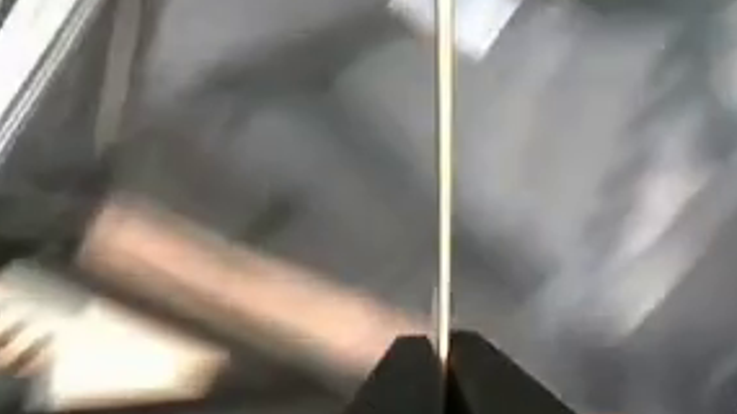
**Question:** how far is it point (407, 252) to point (342, 146)
(in centimetres)
**Answer:** 5.0

**Question:** Distance from point (425, 348) to point (153, 32), in centimetres?
**Answer:** 28.3

**Question:** what is distance of point (495, 228) to the camera
(in centimetres)
**Answer:** 33.5

**Question:** Who's closer to the camera, point (660, 146) or point (153, 32)?
**Answer:** point (660, 146)

**Question:** Depth difference? point (342, 146) vs. point (425, 348). (in centimetres)
**Answer:** 24.0

**Question:** How long would a straight line from point (495, 228) to point (660, 146) be, in centimetres?
**Answer:** 7.0

**Question:** 70 cm — is point (407, 252) closer than that to the camera?
**Answer:** yep

